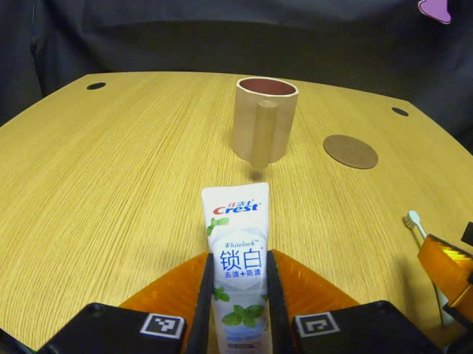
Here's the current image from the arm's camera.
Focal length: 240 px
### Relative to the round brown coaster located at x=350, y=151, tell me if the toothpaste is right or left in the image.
Left.

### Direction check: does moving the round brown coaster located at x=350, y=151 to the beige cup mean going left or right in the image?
Left.

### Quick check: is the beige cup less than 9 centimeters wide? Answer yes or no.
Yes.

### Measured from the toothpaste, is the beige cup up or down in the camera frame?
Up.

